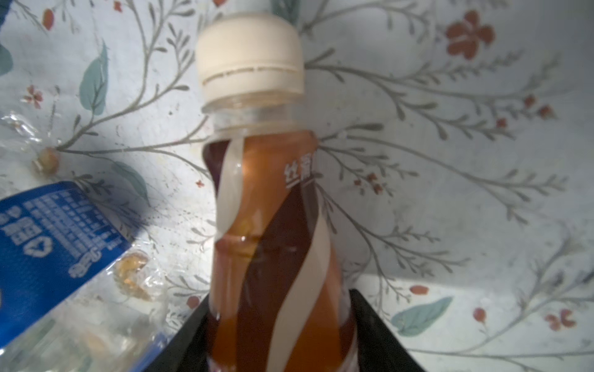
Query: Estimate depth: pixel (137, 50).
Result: 0.093 meters
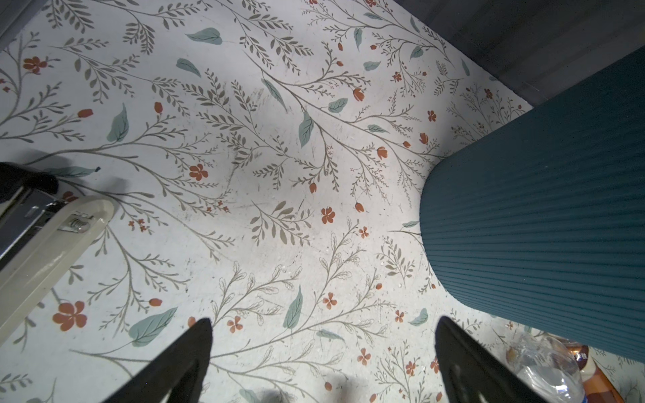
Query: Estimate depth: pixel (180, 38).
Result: 0.220 meters
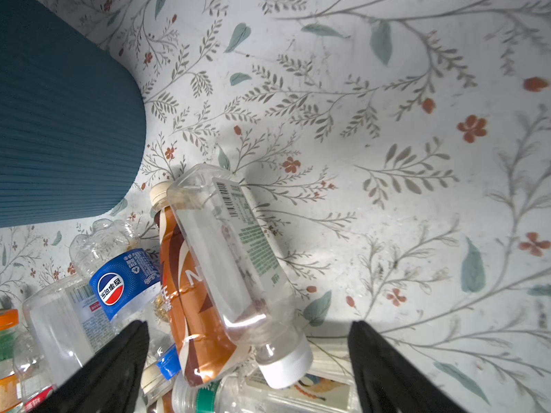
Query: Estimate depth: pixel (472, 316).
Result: 0.178 meters
